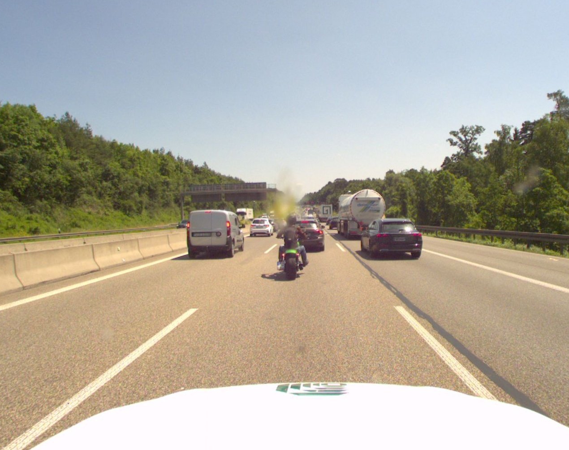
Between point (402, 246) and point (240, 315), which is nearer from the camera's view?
point (240, 315)

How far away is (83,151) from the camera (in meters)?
72.1

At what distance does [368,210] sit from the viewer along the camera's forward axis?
28534mm

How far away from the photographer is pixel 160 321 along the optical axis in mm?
6659

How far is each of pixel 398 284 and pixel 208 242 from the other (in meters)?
8.74

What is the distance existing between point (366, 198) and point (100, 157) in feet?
216

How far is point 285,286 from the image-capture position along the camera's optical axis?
9.82 meters

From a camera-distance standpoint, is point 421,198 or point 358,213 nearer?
point 358,213

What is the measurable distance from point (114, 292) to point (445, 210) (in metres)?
61.5

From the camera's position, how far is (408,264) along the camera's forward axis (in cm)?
1370

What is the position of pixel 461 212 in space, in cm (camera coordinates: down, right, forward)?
(-148, 2149, 5093)

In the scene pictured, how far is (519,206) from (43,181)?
57.4 metres

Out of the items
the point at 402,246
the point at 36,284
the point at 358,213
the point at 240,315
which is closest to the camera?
the point at 240,315

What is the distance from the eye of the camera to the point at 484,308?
695cm

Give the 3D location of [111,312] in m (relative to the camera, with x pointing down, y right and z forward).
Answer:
(1.44, -2.86, 7.51)

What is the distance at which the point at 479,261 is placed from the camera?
14.1 metres

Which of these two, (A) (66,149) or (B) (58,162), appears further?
(A) (66,149)

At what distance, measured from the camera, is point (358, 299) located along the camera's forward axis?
26.6ft

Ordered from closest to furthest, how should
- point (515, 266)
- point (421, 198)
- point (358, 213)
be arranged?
point (515, 266) < point (358, 213) < point (421, 198)

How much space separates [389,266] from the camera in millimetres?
13227

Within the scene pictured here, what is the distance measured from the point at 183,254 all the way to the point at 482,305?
46.7 ft

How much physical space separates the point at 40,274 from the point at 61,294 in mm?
1916

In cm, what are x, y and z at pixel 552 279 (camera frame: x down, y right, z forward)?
(125, 630, 981)
